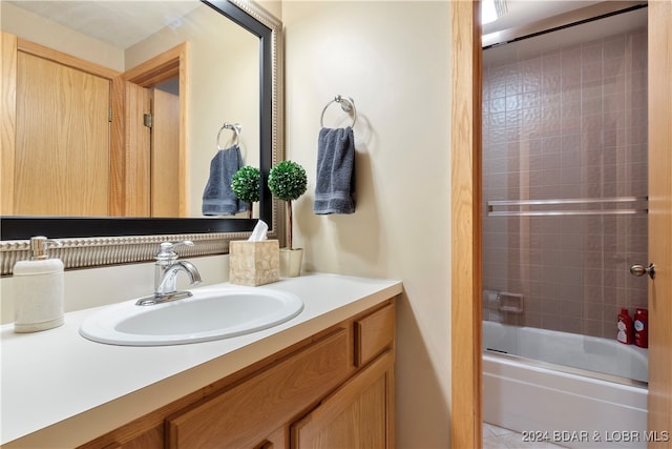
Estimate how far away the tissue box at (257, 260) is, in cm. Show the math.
Edge pixels: (228, 264), (280, 264)
Real span ≈ 17.3 cm
Span in the image = 280 − 228 = 52 px
Focal length ≈ 310 px
Distance = focal length × real span ÷ span in the image = 310 × 17.3 ÷ 52 = 103.1 cm
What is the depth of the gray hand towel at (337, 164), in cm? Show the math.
Edge pixels: (332, 128), (332, 214)
Real span ≈ 31.8 cm
Span in the image = 214 − 128 = 86 px
Distance = focal length × real span ÷ span in the image = 310 × 31.8 ÷ 86 = 114.6 cm
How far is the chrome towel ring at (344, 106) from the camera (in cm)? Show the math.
Edge pixels: (321, 113), (356, 112)
Real span ≈ 13.6 cm
Span in the image = √((356 − 321)² + (113 − 112)²) = 35 px
Distance = focal length × real span ÷ span in the image = 310 × 13.6 ÷ 35 = 120.5 cm
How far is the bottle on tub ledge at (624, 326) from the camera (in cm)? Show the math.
Edge pixels: (625, 308), (625, 344)
Real span ≈ 21.3 cm
Span in the image = 344 − 308 = 36 px
Distance = focal length × real span ÷ span in the image = 310 × 21.3 ÷ 36 = 183.4 cm
